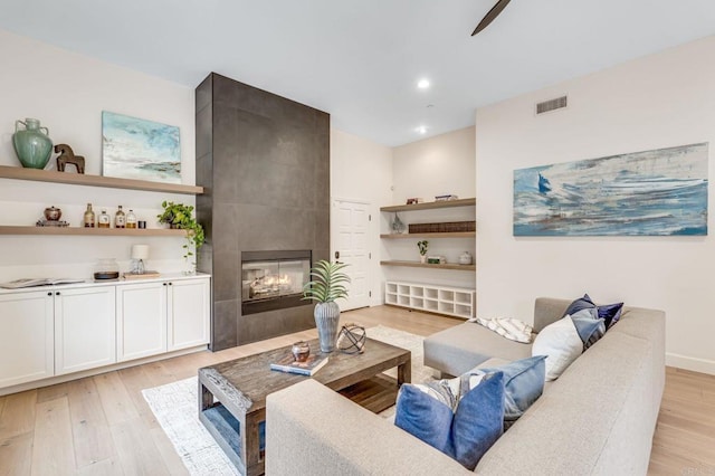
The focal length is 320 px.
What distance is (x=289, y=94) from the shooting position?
14.0ft

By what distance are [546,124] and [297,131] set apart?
3.22 meters

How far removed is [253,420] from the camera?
1.75 meters

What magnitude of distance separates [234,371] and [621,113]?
4.52 metres

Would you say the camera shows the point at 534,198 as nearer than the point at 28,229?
No

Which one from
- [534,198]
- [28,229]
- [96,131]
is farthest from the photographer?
[534,198]

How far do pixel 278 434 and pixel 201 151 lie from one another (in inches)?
145

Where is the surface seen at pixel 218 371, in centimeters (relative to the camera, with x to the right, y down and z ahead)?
(-94, 91, 220)

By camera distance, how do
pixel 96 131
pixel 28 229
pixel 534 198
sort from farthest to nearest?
pixel 534 198 → pixel 96 131 → pixel 28 229

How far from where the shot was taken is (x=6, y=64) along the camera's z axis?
2986 mm

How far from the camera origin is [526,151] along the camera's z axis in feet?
13.8

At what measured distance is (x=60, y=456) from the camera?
6.40 ft

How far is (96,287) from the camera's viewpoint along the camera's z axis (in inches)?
119

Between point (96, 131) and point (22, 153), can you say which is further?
point (96, 131)

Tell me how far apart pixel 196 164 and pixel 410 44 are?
2870 mm

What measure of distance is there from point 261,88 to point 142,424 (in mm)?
3676

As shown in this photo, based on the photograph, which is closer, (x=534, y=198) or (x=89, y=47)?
(x=89, y=47)

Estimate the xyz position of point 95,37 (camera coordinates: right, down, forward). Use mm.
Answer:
(-2479, -1897, 3068)

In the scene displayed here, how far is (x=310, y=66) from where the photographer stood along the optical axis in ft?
11.8

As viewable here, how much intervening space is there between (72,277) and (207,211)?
142 centimetres

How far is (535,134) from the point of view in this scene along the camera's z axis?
13.5ft

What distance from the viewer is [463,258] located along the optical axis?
5.24 meters

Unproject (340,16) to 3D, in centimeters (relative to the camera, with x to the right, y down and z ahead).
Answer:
(-15, -190, 278)
